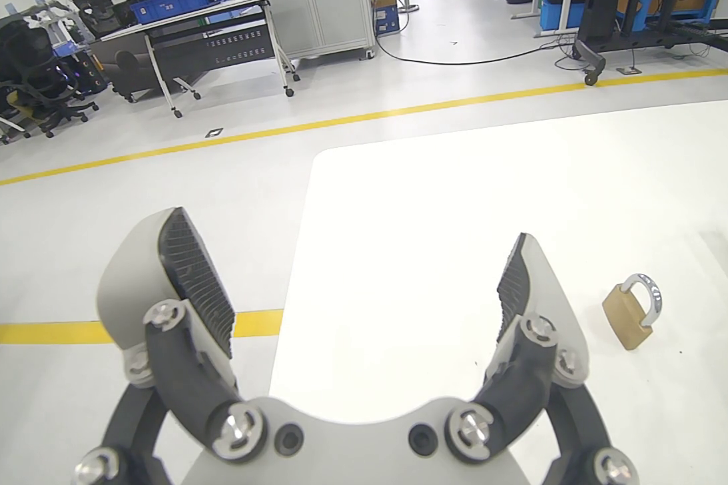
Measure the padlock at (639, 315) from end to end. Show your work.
Actual size ≈ 4.2 cm
Endpoints: (619, 284), (651, 333)
Apparent size = √((651 - 619)² + (333 - 284)²) = 59 px
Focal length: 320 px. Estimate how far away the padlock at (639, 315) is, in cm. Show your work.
Depth = focal length · actual size / apparent size = 320 · 4.2 / 59 = 22.8 cm
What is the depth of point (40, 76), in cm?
298.2
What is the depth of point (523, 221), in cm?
36.5
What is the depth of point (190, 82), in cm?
346.4
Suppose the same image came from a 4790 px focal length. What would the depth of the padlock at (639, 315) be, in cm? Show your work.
Depth = focal length · actual size / apparent size = 4790 · 4.2 / 59 = 341.0 cm
